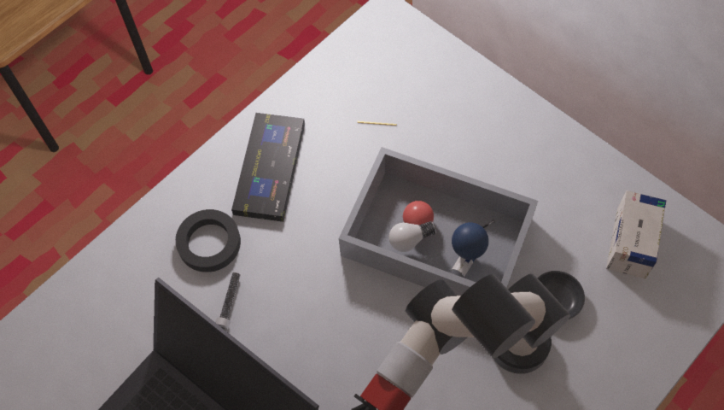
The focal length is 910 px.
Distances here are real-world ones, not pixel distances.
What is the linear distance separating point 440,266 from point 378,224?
5.51 inches

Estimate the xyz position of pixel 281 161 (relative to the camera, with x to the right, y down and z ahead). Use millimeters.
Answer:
(-153, -82, 1716)

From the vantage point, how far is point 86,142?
2758 mm

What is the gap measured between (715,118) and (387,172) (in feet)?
1.98

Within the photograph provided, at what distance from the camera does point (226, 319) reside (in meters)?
1.57

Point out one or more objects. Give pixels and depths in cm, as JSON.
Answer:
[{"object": "ball", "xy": [417, 213], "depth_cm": 161.9}]

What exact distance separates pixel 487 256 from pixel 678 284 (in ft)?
1.11

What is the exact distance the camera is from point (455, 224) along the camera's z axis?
1.67 metres

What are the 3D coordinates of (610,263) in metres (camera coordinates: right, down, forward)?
(0.439, 0.103, 1.601)

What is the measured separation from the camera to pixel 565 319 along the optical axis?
1398 mm

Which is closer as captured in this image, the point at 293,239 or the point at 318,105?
the point at 293,239

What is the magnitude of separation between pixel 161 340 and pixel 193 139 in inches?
51.83

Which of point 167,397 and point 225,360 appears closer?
point 225,360

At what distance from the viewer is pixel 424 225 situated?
1609 mm

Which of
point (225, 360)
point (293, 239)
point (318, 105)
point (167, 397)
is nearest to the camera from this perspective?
point (225, 360)

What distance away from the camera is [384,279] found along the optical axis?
162.6 centimetres

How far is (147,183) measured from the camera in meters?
2.69

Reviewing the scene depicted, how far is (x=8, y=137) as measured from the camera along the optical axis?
2771 mm
